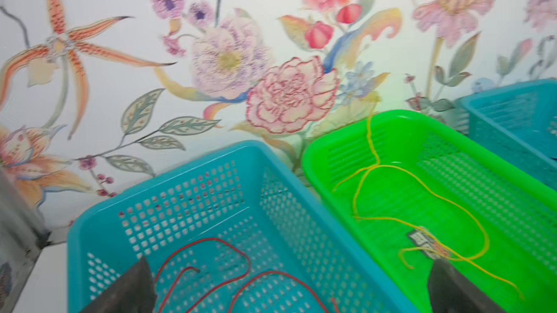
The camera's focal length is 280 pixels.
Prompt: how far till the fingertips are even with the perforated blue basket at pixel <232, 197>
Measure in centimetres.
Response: 28.5 centimetres.

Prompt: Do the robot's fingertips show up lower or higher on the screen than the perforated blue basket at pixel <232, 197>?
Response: Lower.

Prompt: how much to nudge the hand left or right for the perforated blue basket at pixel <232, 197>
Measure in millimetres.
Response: Left: 94 millimetres.

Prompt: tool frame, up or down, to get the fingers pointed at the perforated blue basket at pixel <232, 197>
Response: Down.

